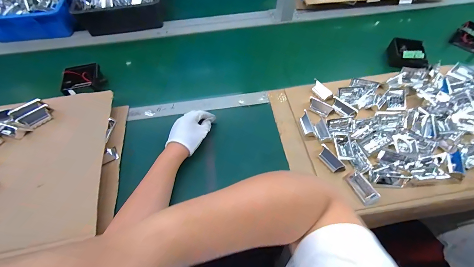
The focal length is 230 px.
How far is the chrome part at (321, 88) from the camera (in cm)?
57.3
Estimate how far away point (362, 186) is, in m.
0.440
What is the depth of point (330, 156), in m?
0.463
